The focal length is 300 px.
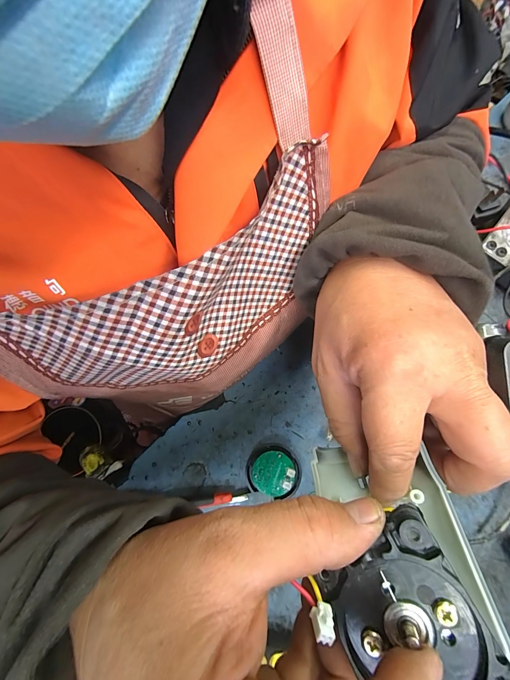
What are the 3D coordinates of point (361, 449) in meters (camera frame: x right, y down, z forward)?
(0.058, 0.060, 0.163)

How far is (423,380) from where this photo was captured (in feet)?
0.432

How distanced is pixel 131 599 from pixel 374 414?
0.390ft

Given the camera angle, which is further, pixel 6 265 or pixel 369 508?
pixel 6 265

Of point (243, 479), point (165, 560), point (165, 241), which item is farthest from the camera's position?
point (243, 479)

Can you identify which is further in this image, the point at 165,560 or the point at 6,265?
the point at 6,265

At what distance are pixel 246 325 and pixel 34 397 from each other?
0.536ft

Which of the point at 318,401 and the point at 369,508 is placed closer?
the point at 369,508

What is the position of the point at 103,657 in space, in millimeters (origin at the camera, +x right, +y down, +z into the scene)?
(-49, 102, 96)

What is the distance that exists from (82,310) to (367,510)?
0.153 meters

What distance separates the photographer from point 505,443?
121 mm

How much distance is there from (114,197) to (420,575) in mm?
203

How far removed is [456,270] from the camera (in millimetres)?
158

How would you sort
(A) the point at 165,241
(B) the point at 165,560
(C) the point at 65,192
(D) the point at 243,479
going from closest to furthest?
(B) the point at 165,560 → (C) the point at 65,192 → (A) the point at 165,241 → (D) the point at 243,479

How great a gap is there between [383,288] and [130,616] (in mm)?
174

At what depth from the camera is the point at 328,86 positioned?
0.170 m

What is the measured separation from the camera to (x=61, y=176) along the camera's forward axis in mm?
128

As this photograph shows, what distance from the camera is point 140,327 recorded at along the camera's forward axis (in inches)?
6.25

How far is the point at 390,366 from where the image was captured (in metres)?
0.132

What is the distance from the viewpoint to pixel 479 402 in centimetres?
12.6

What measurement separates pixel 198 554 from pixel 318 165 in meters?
0.204

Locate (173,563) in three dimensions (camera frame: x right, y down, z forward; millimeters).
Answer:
(-30, 81, 109)

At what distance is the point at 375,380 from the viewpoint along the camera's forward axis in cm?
13.6
